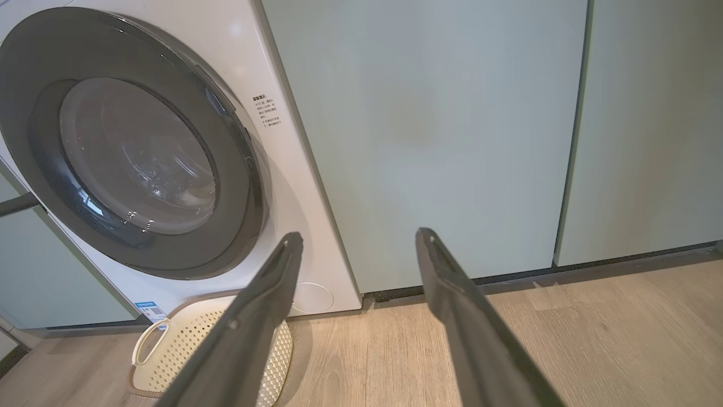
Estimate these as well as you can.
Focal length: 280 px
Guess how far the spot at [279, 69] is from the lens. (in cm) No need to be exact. 40cm.
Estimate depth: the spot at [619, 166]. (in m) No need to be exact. 0.45m.
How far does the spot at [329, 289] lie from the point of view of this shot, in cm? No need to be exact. 63cm.
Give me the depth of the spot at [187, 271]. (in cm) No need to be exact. 58cm.
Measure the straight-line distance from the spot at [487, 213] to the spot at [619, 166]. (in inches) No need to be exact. 9in.
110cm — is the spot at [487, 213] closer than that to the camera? Yes.
